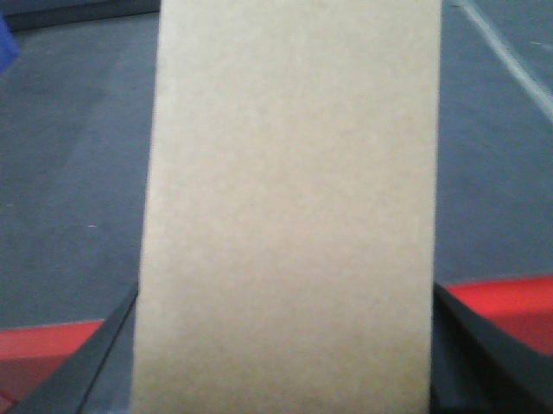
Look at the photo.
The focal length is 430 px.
The distance between the camera and the cardboard box at <289, 198> comes out to 8.1cm.
Relative to the camera, pixel <84, 45> is deeper than pixel <404, 24> by 92.7cm.
The camera sees pixel <348, 53> at a depth of 8.2cm.
The camera is separated from pixel <206, 373> by 8.0cm.
Seen from the camera, of pixel <236, 209> and pixel <451, 39> the further one is pixel <451, 39>.
